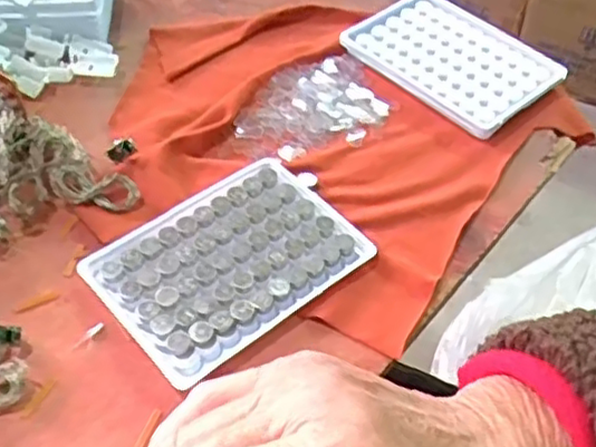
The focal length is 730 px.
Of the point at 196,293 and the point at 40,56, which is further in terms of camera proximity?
the point at 40,56

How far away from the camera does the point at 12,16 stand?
0.494m

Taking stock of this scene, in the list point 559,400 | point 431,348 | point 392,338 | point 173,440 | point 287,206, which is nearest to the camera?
point 173,440

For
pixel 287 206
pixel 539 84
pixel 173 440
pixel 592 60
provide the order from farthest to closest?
pixel 592 60 > pixel 539 84 > pixel 287 206 > pixel 173 440

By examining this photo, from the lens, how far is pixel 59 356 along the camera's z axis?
351mm

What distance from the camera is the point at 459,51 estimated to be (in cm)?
50.9

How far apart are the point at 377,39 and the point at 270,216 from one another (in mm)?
181

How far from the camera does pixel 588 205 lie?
1125 mm

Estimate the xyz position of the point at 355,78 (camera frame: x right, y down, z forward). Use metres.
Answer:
(0.040, -0.101, 0.503)

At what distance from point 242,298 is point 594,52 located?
3.445ft

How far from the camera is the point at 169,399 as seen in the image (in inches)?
13.22

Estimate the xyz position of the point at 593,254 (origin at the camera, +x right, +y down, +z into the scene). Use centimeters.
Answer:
(31.2, 3.3, 76.6)

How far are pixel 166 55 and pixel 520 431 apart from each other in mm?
364

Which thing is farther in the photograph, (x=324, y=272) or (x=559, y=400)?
(x=324, y=272)

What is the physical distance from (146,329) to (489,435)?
0.180 m

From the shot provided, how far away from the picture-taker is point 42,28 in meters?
0.498

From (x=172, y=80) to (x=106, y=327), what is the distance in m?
0.197

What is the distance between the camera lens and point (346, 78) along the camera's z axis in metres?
0.501

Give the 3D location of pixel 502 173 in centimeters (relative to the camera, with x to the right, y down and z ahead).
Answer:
(12.5, -3.1, 44.1)

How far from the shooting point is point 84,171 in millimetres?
413

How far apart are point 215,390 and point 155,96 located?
28.0cm

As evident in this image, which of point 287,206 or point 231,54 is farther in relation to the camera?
point 231,54

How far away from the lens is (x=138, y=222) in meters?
0.407
